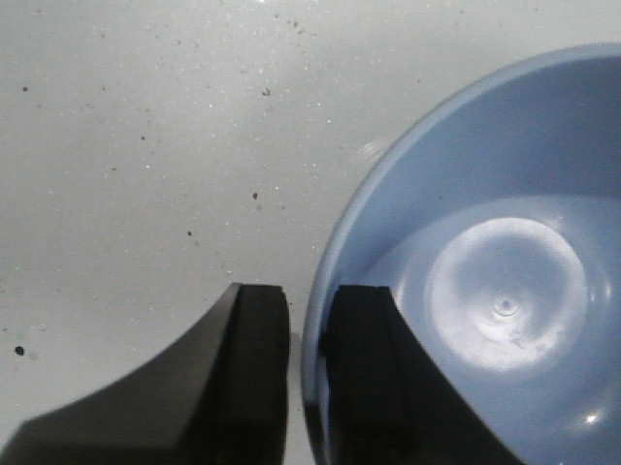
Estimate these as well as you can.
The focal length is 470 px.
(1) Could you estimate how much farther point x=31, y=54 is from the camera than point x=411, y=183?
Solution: 2.4 cm
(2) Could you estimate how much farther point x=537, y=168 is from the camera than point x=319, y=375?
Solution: 4.1 cm
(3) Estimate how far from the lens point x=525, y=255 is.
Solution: 15.4 cm
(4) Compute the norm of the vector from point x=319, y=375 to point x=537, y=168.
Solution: 9.0 cm
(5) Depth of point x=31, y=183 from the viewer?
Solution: 15.2 cm
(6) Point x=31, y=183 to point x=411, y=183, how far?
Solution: 11.8 cm
